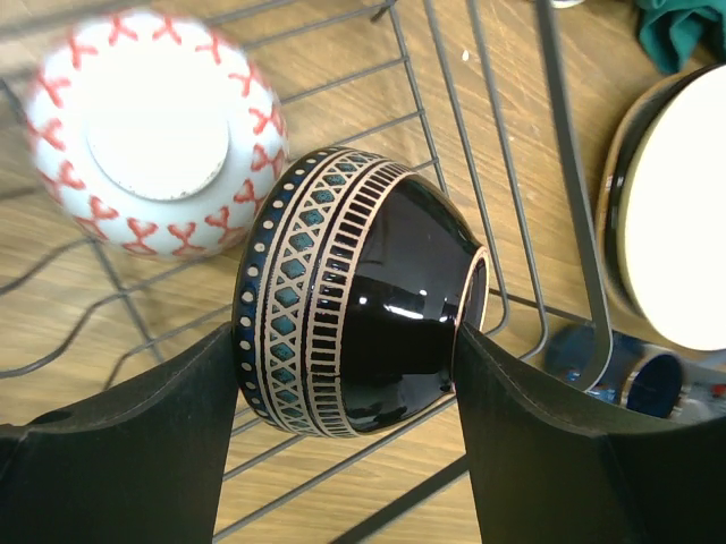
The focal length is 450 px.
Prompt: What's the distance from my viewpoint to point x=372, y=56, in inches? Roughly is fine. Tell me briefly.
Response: From the lens, point x=372, y=56 is about 11 inches away.

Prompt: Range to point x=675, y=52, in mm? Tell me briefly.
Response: Point x=675, y=52 has a depth from the camera of 337 millimetres.

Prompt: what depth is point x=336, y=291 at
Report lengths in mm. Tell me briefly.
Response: Along the camera's viewing axis, point x=336, y=291 is 124 millimetres out.

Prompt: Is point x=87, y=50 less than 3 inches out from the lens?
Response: no

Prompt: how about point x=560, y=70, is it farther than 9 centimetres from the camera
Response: yes

